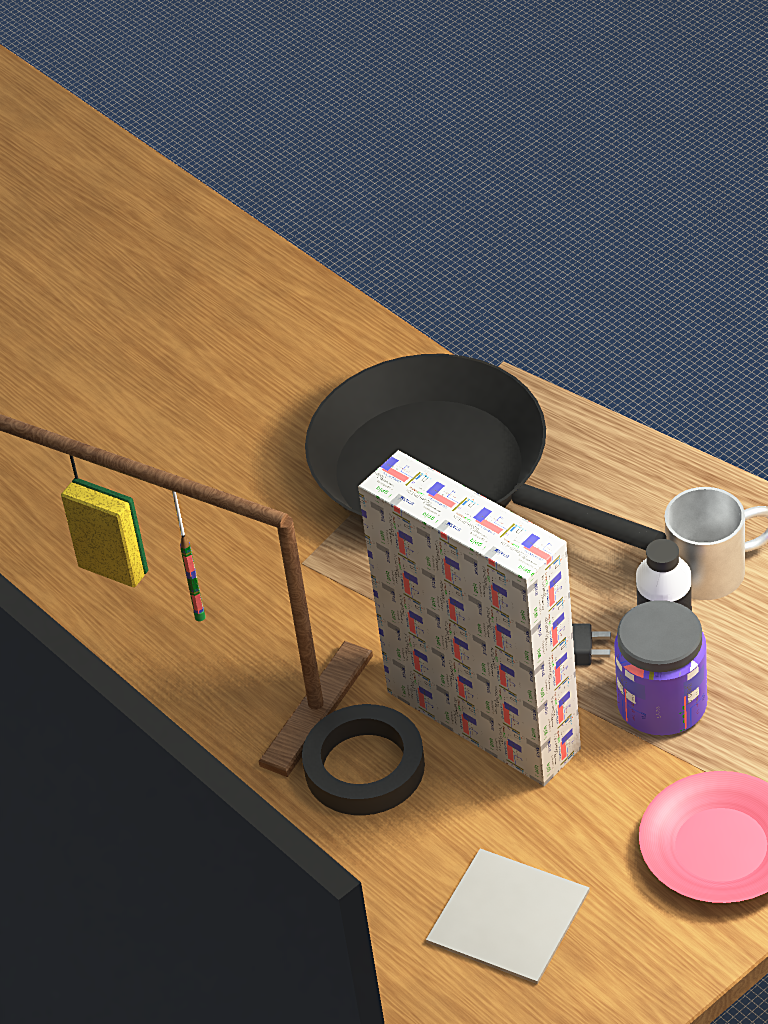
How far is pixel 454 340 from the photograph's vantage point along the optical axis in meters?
3.977

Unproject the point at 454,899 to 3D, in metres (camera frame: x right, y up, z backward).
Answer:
(0.062, -0.338, -2.528)

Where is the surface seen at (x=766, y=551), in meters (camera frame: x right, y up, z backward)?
(0.367, -0.038, -2.780)

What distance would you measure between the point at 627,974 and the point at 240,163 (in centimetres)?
207.8

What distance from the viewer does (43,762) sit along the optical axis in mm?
2257

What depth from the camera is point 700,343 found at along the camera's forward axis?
3.927m

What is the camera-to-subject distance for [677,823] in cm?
255.9

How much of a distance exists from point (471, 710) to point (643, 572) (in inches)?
8.18

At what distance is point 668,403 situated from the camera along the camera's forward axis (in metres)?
3.854

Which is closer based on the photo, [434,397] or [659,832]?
[659,832]

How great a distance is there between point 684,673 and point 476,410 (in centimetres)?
47.6

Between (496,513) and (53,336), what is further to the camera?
(53,336)

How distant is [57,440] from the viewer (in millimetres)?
2595

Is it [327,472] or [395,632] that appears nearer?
[395,632]

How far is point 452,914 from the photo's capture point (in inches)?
99.09

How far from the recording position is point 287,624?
277.3 cm

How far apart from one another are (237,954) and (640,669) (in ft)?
1.899
